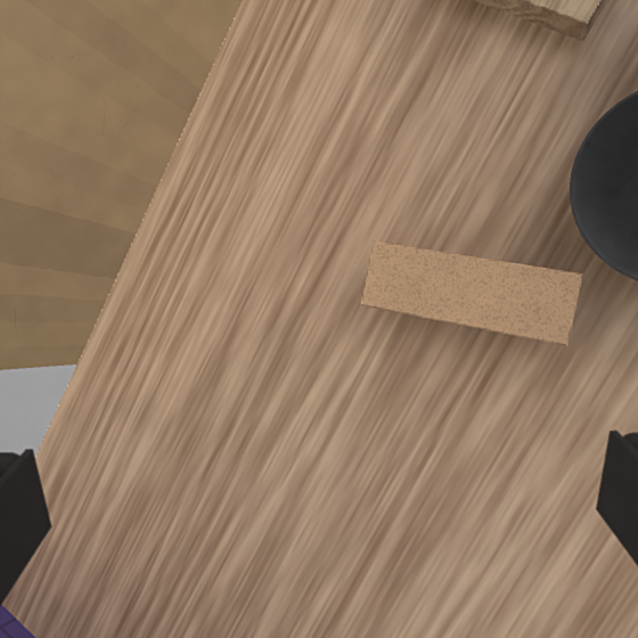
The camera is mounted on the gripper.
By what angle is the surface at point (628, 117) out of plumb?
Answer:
~26 deg
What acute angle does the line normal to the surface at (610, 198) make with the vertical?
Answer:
~53 deg
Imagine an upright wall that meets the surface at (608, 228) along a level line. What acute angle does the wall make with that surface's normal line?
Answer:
~55 deg
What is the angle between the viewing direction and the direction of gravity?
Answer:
~19 deg
